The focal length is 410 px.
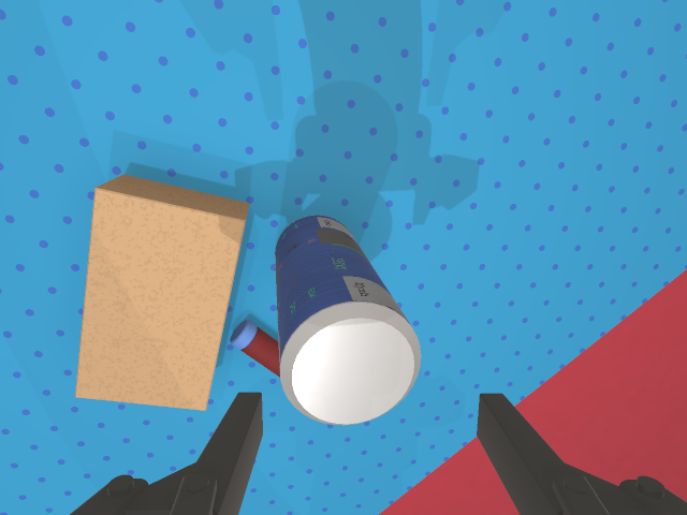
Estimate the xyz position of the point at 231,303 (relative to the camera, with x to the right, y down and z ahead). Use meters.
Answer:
(-0.075, 0.030, 0.274)

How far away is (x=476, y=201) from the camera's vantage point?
0.279 m

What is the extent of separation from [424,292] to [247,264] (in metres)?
0.126

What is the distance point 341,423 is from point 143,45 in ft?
0.698

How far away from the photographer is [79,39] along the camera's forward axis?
21.1 centimetres

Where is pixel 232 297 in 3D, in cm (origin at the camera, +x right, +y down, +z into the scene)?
(-7.4, 2.7, 27.3)

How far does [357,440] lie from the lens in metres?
0.333

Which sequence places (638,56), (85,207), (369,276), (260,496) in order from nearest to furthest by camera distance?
(369,276), (85,207), (638,56), (260,496)

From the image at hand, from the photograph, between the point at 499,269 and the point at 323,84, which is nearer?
the point at 323,84

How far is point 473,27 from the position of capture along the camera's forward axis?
0.792 feet

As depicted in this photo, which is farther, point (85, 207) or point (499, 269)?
point (499, 269)

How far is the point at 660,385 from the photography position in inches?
66.46

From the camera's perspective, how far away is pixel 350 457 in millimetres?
338

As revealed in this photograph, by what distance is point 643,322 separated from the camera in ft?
5.103

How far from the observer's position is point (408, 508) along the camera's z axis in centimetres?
168.1

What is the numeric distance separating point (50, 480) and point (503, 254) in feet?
1.200

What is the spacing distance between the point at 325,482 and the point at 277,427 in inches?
2.85

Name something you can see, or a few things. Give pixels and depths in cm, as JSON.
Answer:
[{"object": "box", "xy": [157, 292], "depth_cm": 21.8}, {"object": "can", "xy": [338, 327], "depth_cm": 14.1}, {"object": "marker", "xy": [257, 346], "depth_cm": 26.8}]
